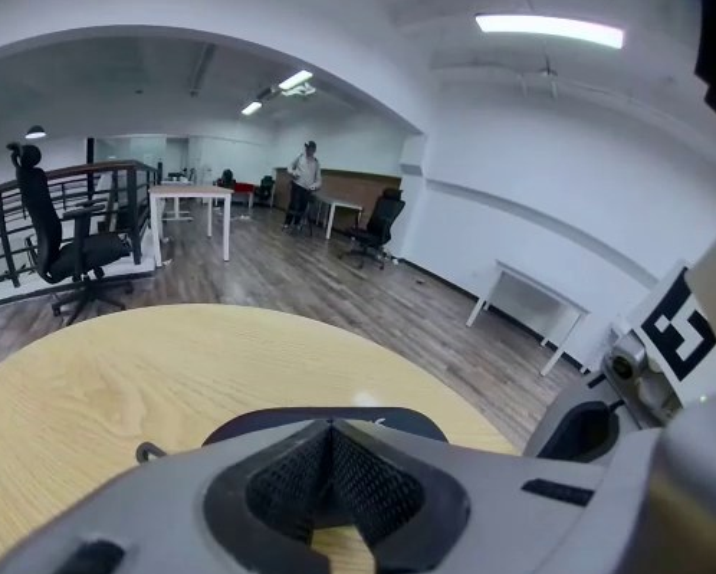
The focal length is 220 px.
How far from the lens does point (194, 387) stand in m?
0.140

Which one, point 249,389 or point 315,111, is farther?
point 315,111

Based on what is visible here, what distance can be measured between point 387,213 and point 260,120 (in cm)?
486.0

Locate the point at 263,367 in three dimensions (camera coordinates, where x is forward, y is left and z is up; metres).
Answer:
(0.189, 0.091, -0.078)

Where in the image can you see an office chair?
[69, 245]

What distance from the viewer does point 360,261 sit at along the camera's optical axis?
332.6cm

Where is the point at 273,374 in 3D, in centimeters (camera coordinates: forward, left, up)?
(18.5, 7.9, -8.3)

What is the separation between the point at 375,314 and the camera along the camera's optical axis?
193.0cm

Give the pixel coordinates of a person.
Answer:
[306,179]

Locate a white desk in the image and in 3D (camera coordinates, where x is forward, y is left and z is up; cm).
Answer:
(191, 192), at (162.6, 150.2, 93.9)

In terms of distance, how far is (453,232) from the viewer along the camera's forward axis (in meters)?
3.234

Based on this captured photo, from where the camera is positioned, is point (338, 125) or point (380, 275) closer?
point (380, 275)

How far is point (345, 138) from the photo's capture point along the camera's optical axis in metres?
4.226

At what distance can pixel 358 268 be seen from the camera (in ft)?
9.847

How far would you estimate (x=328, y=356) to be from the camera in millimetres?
234

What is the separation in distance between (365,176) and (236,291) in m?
3.499

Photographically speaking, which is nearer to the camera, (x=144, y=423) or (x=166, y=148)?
(x=144, y=423)

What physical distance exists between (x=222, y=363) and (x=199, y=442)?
0.083 m

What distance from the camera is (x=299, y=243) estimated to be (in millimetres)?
3417

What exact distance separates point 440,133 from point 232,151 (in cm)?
494.3
